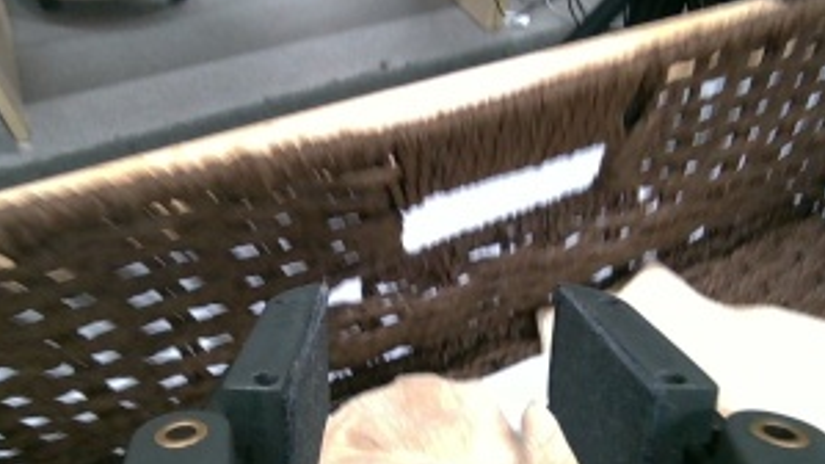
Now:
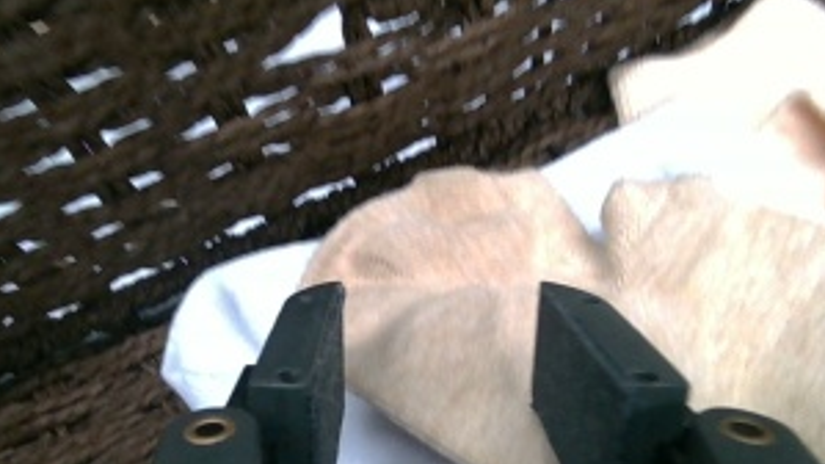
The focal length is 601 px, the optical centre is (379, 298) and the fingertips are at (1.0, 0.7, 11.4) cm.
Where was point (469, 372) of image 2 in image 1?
out of view
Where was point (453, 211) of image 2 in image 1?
[421, 407]
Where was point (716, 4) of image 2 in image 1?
[616, 268]
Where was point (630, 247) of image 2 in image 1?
[538, 446]
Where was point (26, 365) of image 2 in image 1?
out of view
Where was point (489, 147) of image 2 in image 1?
[450, 356]
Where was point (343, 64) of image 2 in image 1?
[359, 310]
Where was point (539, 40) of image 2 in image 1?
[488, 293]
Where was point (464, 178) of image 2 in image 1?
[431, 382]
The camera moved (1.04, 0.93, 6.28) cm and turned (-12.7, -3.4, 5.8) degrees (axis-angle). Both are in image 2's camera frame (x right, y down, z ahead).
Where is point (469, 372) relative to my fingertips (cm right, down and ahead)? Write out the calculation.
Match in image 1: out of view, so can't triangulate
Estimated depth ~ 11.2 cm
Right of the camera = (x - centre x) * depth / focal length = (469 - 379) * 11.2 / 601 = 1.7 cm
Down from the camera = (y - centre y) * depth / focal length = (372 - 298) * 11.2 / 601 = 1.4 cm
Offset = (right, down, depth) - fingertips = (1.7, 1.4, 11.2) - (1.0, 0.7, 11.4) = (0.7, 0.7, -0.2) cm
Is that point where the fingertips would close? yes
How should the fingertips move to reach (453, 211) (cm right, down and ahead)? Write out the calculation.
Match in image 1: (421, 407)
Lens distortion: small
With the camera's turn undone = (421, 407) rotated by (12.7, 3.4, -5.8) degrees = (460, 266)
Shift in y = 266 - 211 = 55 px
Pixels from centre = 266 - 298 = -32 px
Depth = (focal length * move down - pixels from centre * move ahead) / shift = (601 * 0.93 - (-32) * 6.28) / 55 = (558.93 - (-200.96)) / 55 = 759.89 / 55 = 13.8 cm
Right of the camera = (x - centre x) * depth / focal length = (453 - 379) * 13.8 / 601 = 1.7 cm
Down from the camera = (y - centre y) * depth / focal length = (211 - 298) * 13.8 / 601 = -2.0 cm
Offset = (right, down, depth) - fingertips = (1.7, -2.0, 13.8) - (1.0, 0.7, 11.4) = (0.7, -2.7, 2.4) cm
Is that point where the fingertips would close? no
